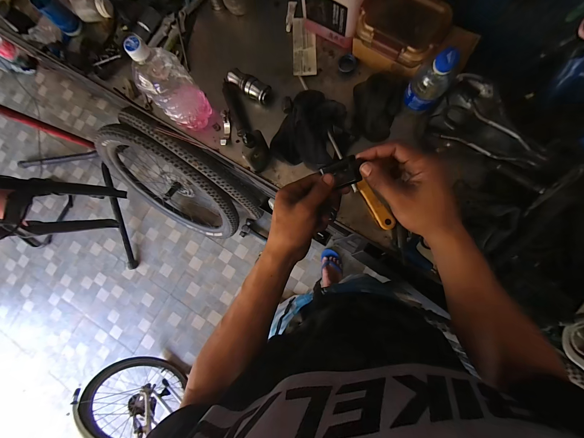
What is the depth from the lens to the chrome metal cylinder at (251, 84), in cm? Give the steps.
Opposite edges: (227, 72), (269, 99)
Real span across the line of sight ≈ 11.4 cm
Apparent span = √((269 - 227)² + (99 - 72)²) = 50 px
Focal length ≈ 250 px
Depth = focal length · real span / apparent span = 250 · 11.4 / 50 = 57.0 cm
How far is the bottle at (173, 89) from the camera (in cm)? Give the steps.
Opposite edges: (124, 39), (208, 123)
Real span across the line of sight ≈ 23.4 cm
Apparent span = √((208 - 124)² + (123 - 39)²) = 119 px
Depth = focal length · real span / apparent span = 250 · 23.4 / 119 = 49.2 cm
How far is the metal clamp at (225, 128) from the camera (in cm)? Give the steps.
Opposite edges: (226, 110), (225, 146)
Real span across the line of sight ≈ 8.2 cm
Apparent span = √((226 - 225)² + (146 - 110)²) = 36 px
Depth = focal length · real span / apparent span = 250 · 8.2 / 36 = 56.9 cm
